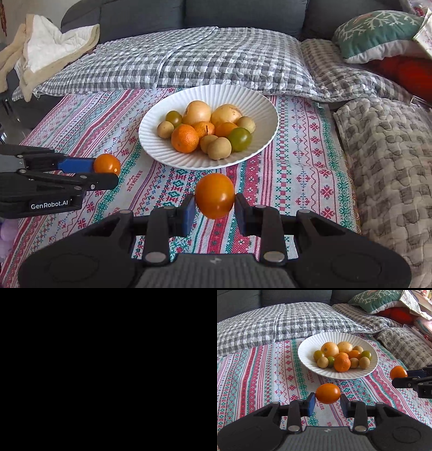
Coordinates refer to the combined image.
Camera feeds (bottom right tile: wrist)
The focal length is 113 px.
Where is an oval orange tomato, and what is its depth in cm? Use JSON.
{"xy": [328, 393], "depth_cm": 14.5}
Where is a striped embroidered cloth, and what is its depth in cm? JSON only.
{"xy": [255, 372], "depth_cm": 26.3}
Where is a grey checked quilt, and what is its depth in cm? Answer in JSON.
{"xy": [285, 321], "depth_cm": 39.0}
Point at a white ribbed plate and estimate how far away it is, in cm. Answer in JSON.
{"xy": [306, 345], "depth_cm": 31.1}
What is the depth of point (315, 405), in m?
0.216
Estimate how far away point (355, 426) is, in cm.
6.4
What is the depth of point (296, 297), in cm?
69.1
